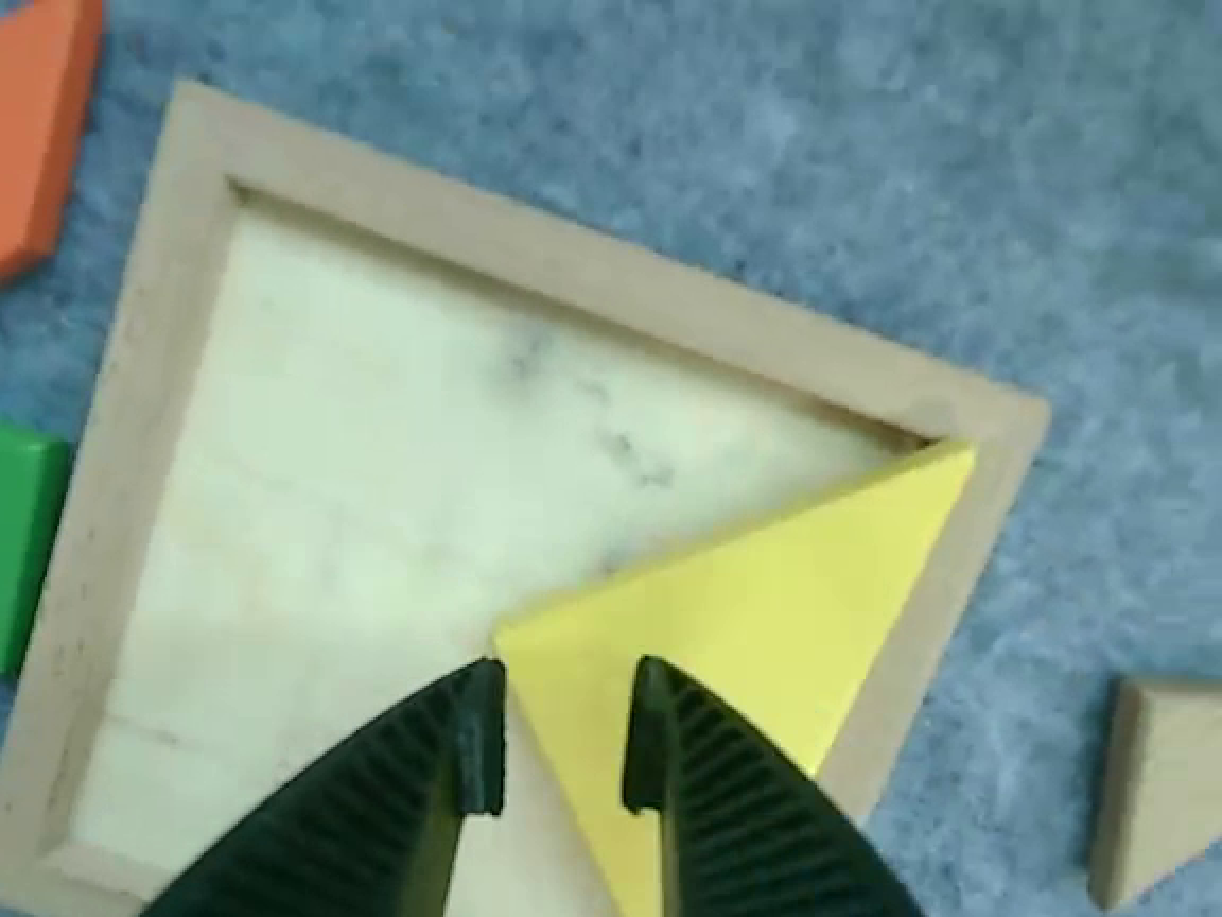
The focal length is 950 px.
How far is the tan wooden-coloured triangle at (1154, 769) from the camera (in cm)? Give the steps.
Physical size ≈ 3.0 cm
Opposite edges: (1154, 676), (1154, 884)
Size in pixels = 884 − 676 = 208 px
Distance = focal length × physical size ÷ size in pixels = 950 × 3.0 ÷ 208 = 13.7 cm
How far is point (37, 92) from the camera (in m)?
0.12
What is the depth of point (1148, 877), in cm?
13.6
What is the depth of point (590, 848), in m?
0.14
